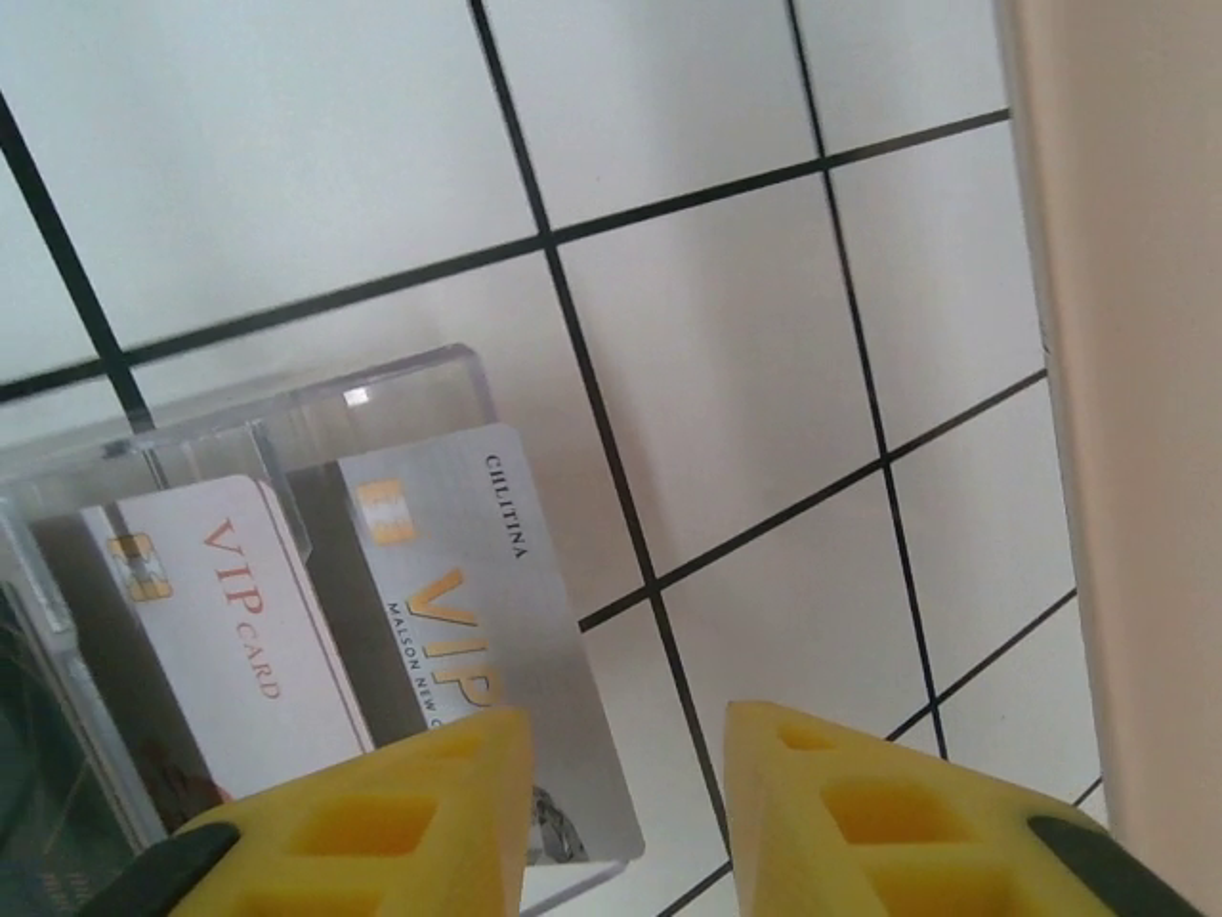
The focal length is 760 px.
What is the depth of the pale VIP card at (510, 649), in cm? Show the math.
Real size ≈ 3.1 cm
Endpoints: (410, 681), (578, 629)
Apparent size = √((578 − 410)² + (681 − 629)²) = 176 px
Distance from the camera = focal length × real size / apparent size = 760 × 3.1 / 176 = 13.4 cm
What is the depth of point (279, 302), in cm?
16.2
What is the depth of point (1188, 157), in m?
0.266
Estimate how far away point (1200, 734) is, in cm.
33.5
